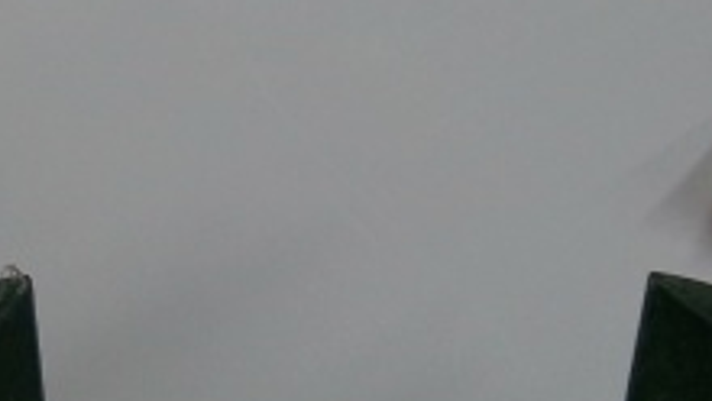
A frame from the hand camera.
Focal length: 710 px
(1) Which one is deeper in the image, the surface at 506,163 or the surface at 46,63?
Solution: The surface at 46,63.
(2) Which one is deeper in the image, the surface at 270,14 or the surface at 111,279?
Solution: The surface at 270,14.
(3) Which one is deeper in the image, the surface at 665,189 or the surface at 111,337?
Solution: The surface at 665,189.
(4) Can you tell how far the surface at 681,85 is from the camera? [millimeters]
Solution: About 281 millimetres.
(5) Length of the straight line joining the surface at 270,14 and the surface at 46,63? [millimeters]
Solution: About 99 millimetres.
